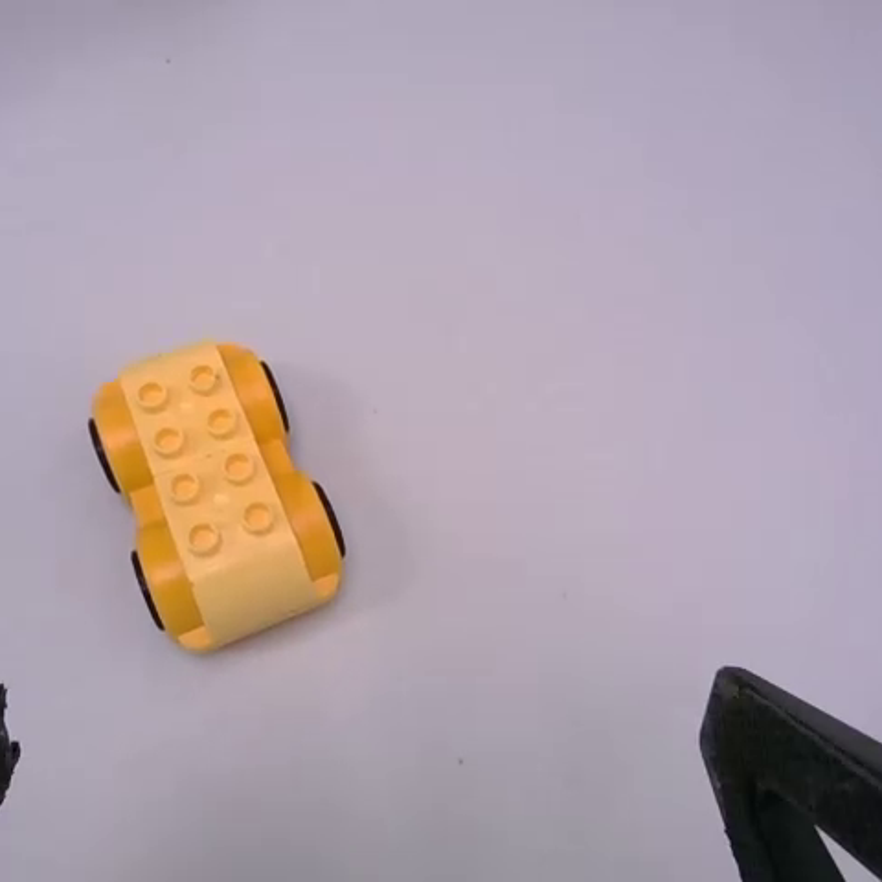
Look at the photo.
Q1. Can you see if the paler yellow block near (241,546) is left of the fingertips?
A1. yes

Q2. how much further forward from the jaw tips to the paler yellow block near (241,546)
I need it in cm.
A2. 9.6 cm

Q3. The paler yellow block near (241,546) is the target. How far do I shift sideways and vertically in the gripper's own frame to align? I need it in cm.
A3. 3.1 cm left and 3.8 cm down

